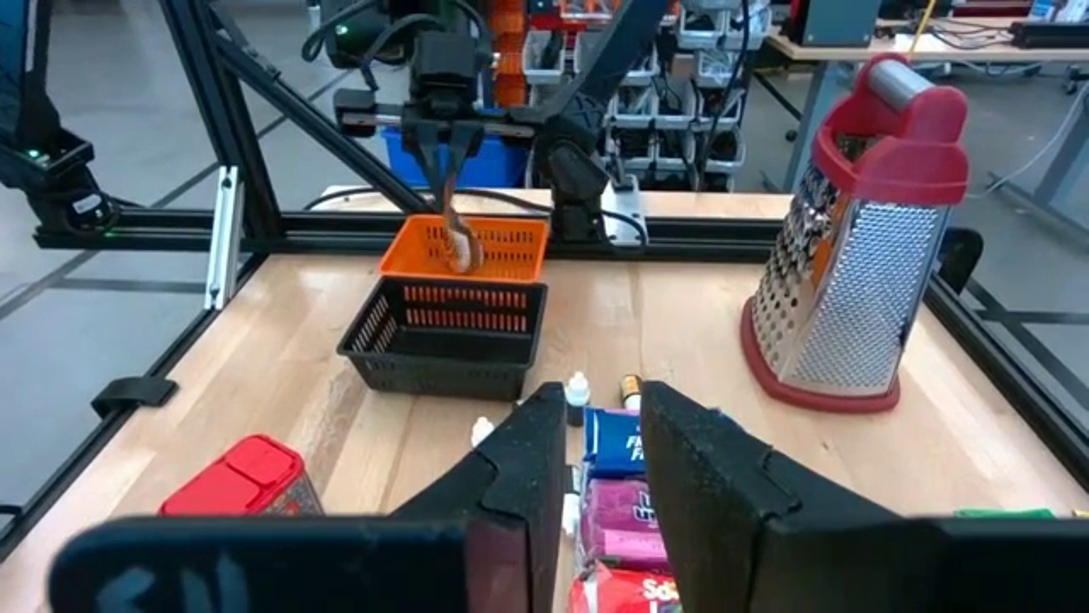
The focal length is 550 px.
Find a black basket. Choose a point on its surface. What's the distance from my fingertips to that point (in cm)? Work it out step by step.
Where the fingertips would meet: at (599, 404), depth ≈ 10.9 cm
Black basket: at (439, 339), depth ≈ 51.9 cm
Forward = object depth - fingertip depth = 51.9 - 10.9 = 41.0 cm
Right of the fingertips ≈ -11.1 cm
Down from the fingertips ≈ 0.9 cm
Straight-line distance = sqrt(forward^2 + right^2 + down^2) = sqrt(41.0^2 + (-11.1)^2 + 0.9^2) = 42.5 cm
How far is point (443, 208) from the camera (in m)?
0.491
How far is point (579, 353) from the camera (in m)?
0.508
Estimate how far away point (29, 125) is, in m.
0.581
